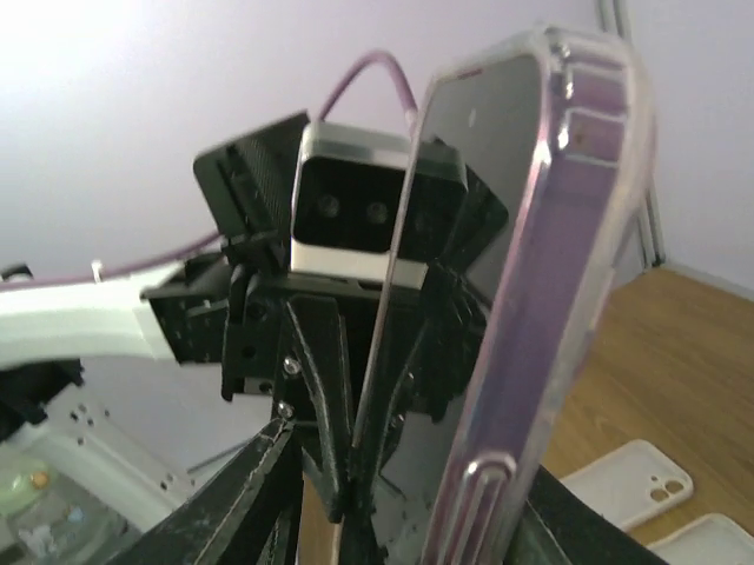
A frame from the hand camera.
Do I correct left or right to get aligned with the purple phone?
right
The purple phone - up or down from the gripper's centerline in the wrist image?
up
